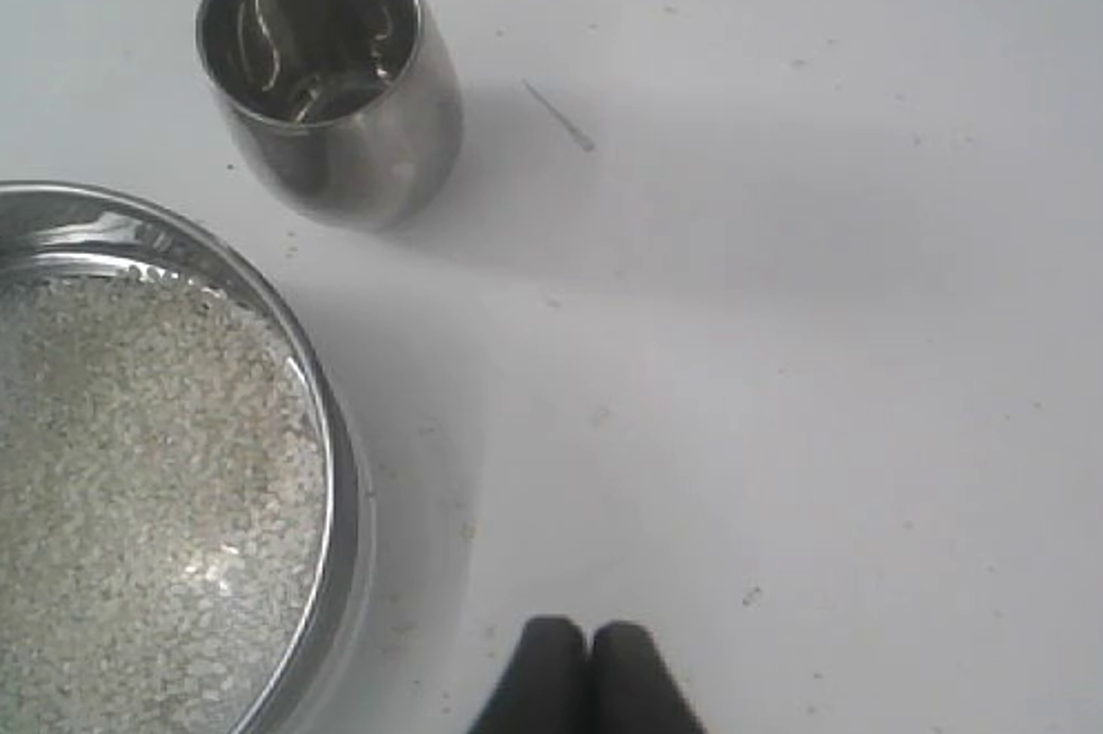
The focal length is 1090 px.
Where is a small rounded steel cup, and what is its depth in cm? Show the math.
Pixel: (330, 81)
Endpoints: (214, 100), (461, 100)
Apparent size = 461 - 214 = 247 px
Real size: about 8.7 cm
Depth = focal length * real size / apparent size = 1090 * 8.7 / 247 = 38.4 cm
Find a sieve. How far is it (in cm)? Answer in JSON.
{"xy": [345, 526], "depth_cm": 36.4}
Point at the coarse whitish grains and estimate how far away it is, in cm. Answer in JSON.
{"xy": [67, 548], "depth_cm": 38.7}
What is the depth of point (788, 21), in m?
0.438
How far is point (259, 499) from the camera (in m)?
0.389
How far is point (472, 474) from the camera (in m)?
0.389
